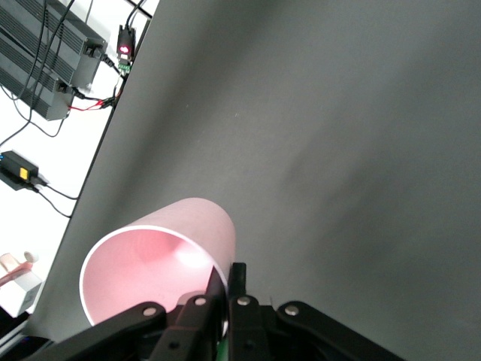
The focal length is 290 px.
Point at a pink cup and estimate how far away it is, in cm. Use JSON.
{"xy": [159, 259], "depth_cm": 19.9}
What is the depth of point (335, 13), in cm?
46.7
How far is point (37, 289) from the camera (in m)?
0.946
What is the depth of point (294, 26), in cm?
49.0
